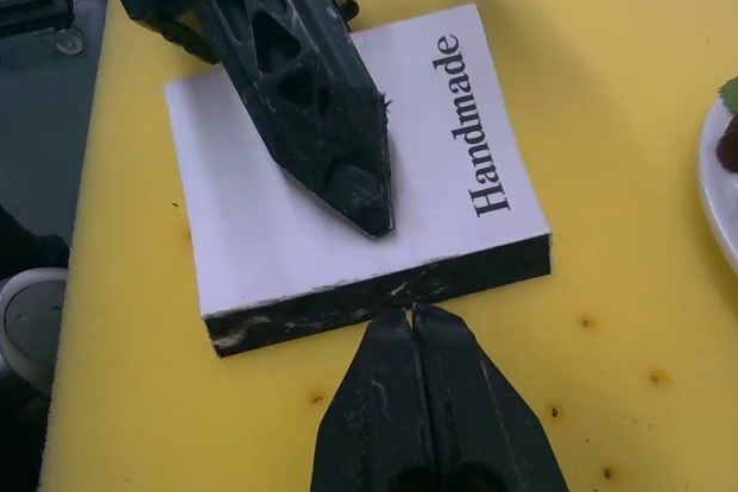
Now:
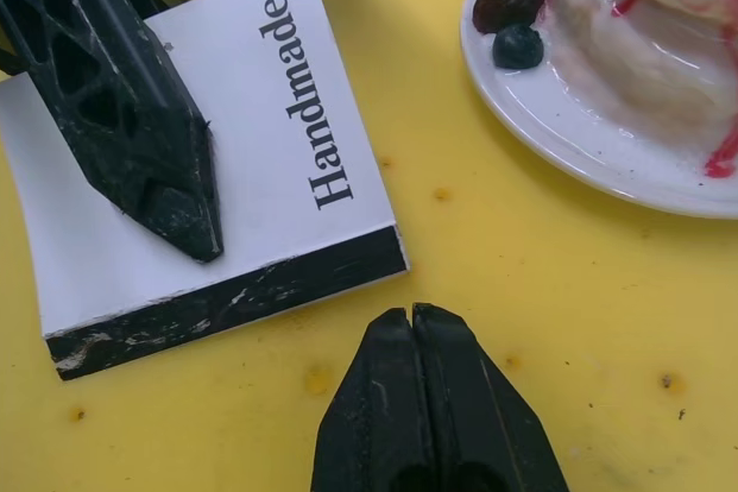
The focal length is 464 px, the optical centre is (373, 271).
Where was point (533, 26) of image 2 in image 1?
out of view
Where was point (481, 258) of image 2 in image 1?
[716, 482]
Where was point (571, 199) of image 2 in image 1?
out of view
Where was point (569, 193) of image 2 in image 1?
out of view
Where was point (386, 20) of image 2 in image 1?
[594, 133]
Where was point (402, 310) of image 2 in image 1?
on the gripper
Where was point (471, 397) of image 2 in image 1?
on the gripper
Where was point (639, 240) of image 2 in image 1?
out of view
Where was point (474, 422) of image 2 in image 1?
on the gripper
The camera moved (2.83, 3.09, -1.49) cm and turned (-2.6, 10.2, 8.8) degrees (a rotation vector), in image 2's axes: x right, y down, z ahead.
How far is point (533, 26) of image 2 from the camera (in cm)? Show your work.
Same point in image 1: out of view, so can't triangulate
Estimated depth ≈ 13.3 cm
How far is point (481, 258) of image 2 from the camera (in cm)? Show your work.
Same point in image 1: (716, 482)
Lens distortion: small
With the camera's turn undone = (716, 482) rotated by (2.6, -10.2, -8.8) degrees = (620, 394)
Disparity in x = 620 − 481 = 139 px
Pixels from centre = 620 − 373 = 247 px
Depth = (focal length × move right − pixels from centre × move ahead) / disparity = (464 × 2.83 − 247 × (-1.49)) / 139 = (1313.12 − (-368.03)) / 139 = 1681.15 / 139 = 12.1 cm
